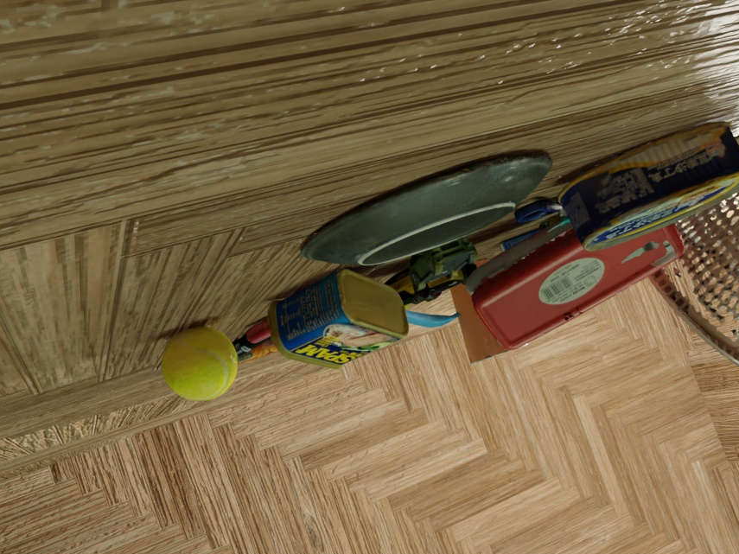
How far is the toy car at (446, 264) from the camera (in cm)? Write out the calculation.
Edge pixels: (409, 276), (477, 252)
Real span across the line of sight ≈ 6.3 cm
Span in pixels = sqrt((477 - 409)^2 + (276 - 252)^2) = 72 px
Focal length ≈ 790 px
Distance = focal length * real span / span in pixels = 790 * 6.3 / 72 = 69.1 cm
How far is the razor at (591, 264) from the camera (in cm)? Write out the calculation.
Edge pixels: (525, 257), (656, 257)
Real span across the line of sight ≈ 13.5 cm
Span in pixels = 656 - 525 = 131 px
Distance = focal length * real span / span in pixels = 790 * 13.5 / 131 = 81.4 cm
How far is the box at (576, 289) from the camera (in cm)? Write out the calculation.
Edge pixels: (462, 332), (675, 225)
Real span across the line of sight ≈ 23.4 cm
Span in pixels = sqrt((675 - 462)^2 + (332 - 225)^2) = 238 px
Distance = focal length * real span / span in pixels = 790 * 23.4 / 238 = 77.7 cm
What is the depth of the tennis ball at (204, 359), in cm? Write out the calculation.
Edge pixels: (161, 363), (238, 363)
Real span across the line of sight ≈ 6.8 cm
Span in pixels = 238 - 161 = 77 px
Distance = focal length * real span / span in pixels = 790 * 6.8 / 77 = 69.8 cm
